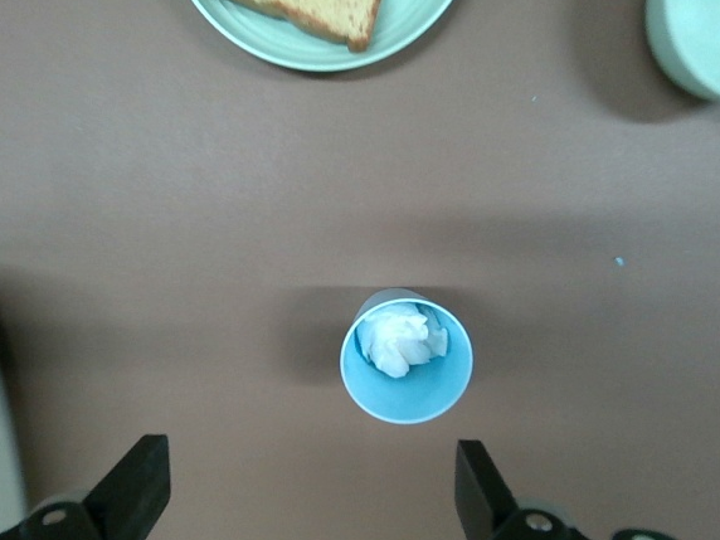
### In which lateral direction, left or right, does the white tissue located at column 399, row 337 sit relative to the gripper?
I'm going with right.

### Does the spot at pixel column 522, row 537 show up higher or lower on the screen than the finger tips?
The spot at pixel column 522, row 537 is lower in the image.

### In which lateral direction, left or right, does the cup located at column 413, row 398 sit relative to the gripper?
I'm going with right.

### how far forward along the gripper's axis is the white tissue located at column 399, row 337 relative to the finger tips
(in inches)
Still 6.3 in.

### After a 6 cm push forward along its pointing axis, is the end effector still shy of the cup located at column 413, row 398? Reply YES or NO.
YES

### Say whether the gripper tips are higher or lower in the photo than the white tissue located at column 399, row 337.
The gripper tips are lower in the photo.

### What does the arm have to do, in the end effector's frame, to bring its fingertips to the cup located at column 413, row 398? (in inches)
You'd move 2.2 in right, 1.0 in down and 5.8 in forward.

